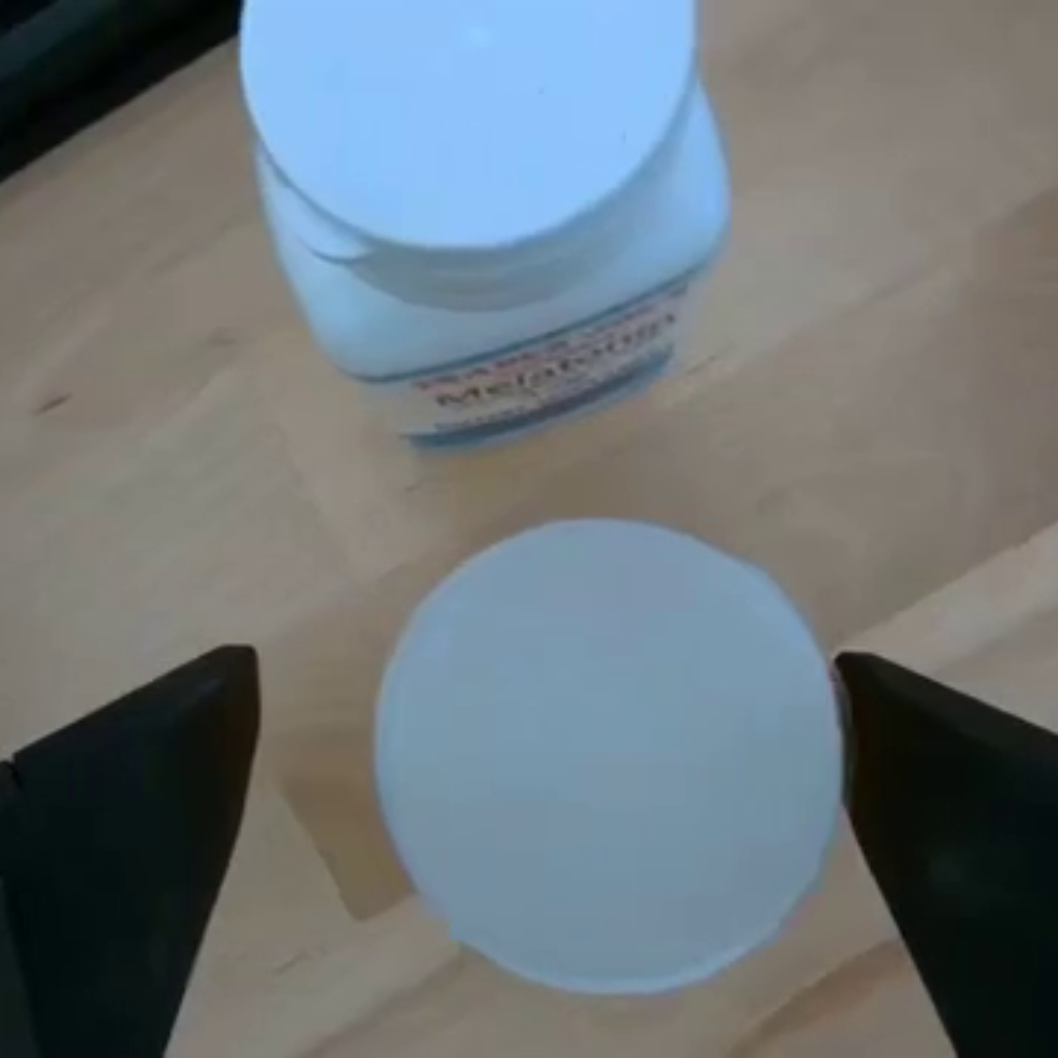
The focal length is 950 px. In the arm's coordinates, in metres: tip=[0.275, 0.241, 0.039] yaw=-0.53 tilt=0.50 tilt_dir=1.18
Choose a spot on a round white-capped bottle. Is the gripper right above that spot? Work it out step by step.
Round white-capped bottle: pixel (603, 747)
Where the gripper would land: (545, 703)
Gap right in the picture ≈ 0.004 m
Gap up in the picture ≈ -0.003 m
Picture right, in the arm's axes = (cos(yaw), sin(yaw)) = (cos(-0.53), sin(-0.53)) = (0.863, -0.506)
Picture up, in the arm's axes = (-sin(yaw), cos(yaw)) = (0.506, 0.863)
Move = gap right × picture right + gap up × picture up = 0.004 × (0.863, -0.506) + (-0.003) × (0.506, 0.863) = (0.002, -0.005) m
Goal = tip + move = (0.275, 0.241) + (0.002, -0.005) = (0.277, 0.236) m
Length of the move = √(0.002² + (-0.005)²) = 0.005 m
Lined up (within 0.02 m)? 0.005 < 0.02, so yes
